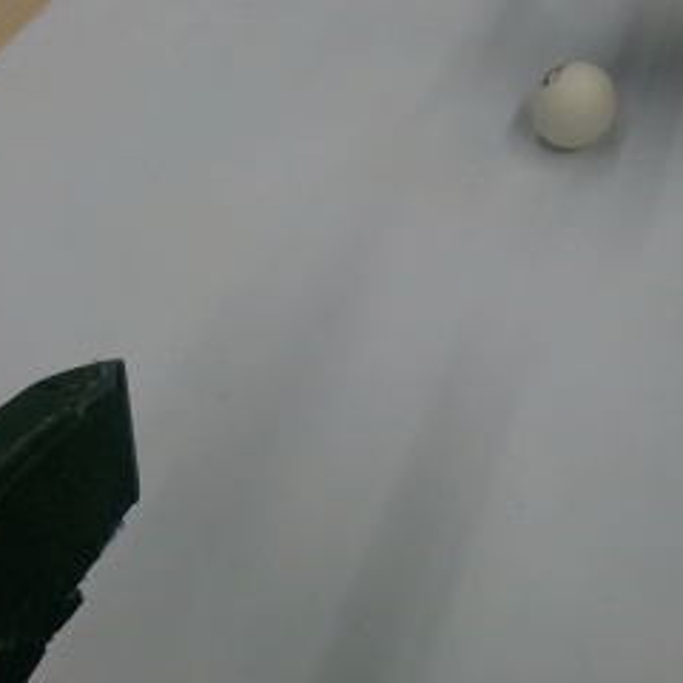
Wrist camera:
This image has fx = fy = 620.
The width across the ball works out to 4 cm.
